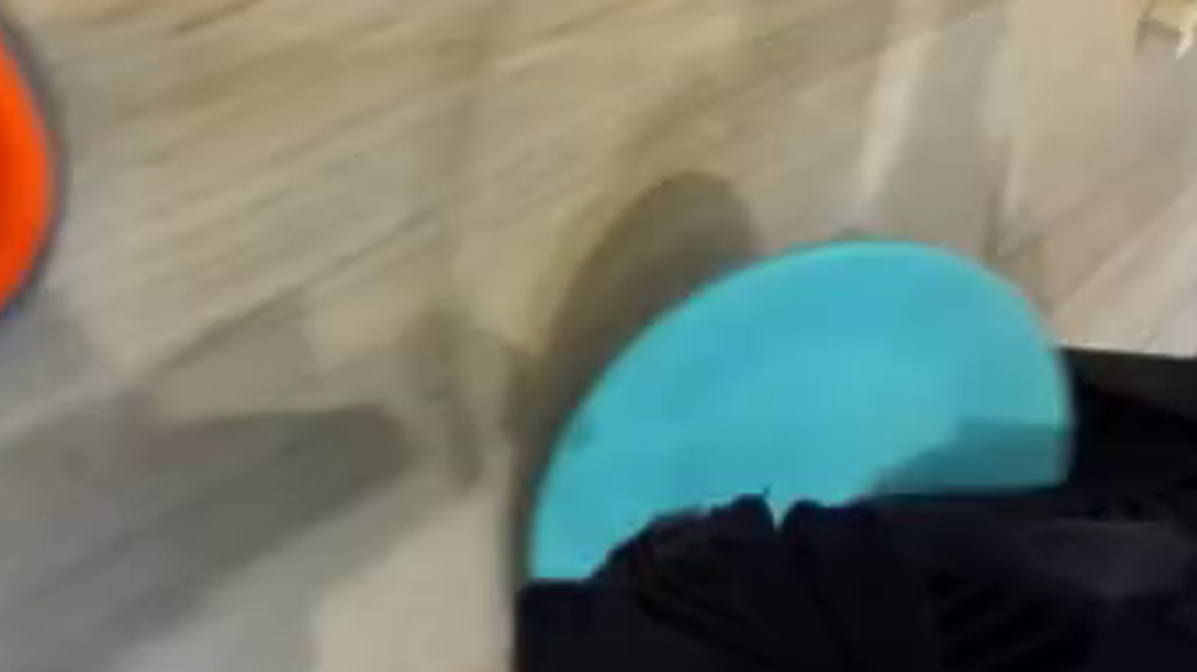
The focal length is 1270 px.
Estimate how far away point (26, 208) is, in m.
0.13
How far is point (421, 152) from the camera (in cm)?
19.5
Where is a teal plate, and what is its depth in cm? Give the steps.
Pixel: (848, 376)
Endpoints: (560, 439), (1048, 342)
Span in pixels = √((1048 − 560)² + (439 − 342)²) = 498 px
Actual span ≈ 9.9 cm
Depth = focal length × actual span / span in pixels = 1270 × 9.9 / 498 = 25.2 cm
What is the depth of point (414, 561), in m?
0.23
